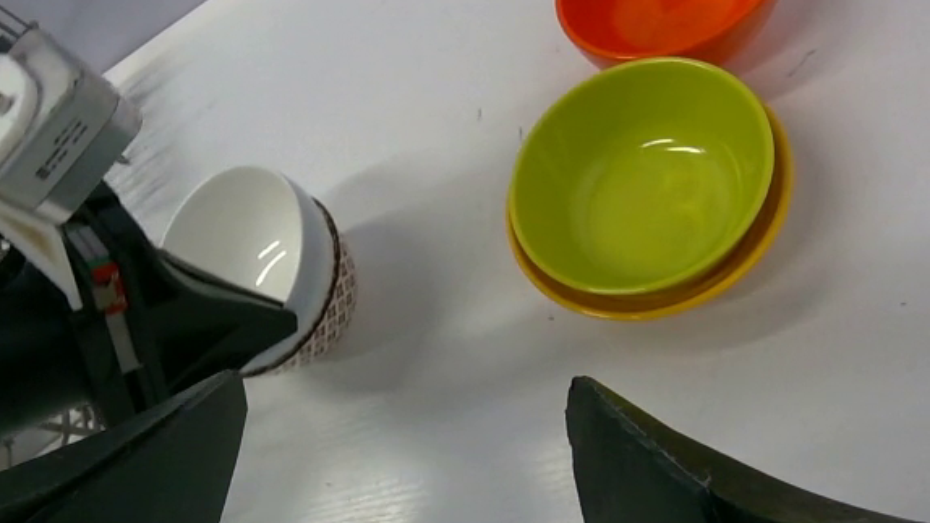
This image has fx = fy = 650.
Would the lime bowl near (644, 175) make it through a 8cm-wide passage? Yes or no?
No

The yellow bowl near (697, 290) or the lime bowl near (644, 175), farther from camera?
The lime bowl

